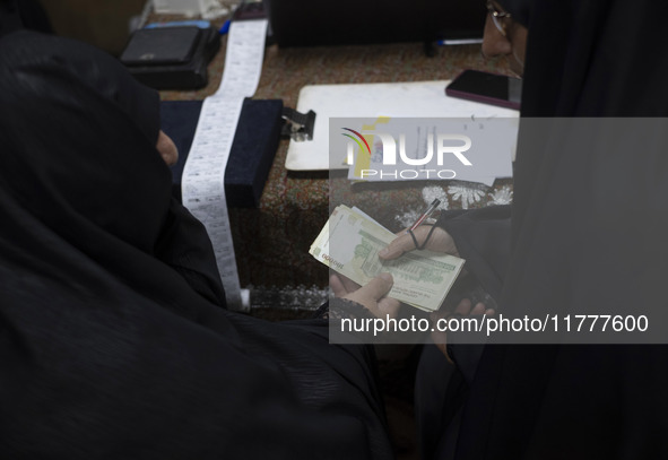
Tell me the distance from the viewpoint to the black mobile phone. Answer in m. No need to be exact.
~1.4 m
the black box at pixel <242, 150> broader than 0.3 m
no
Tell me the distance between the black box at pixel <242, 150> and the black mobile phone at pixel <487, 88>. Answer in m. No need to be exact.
~0.4 m
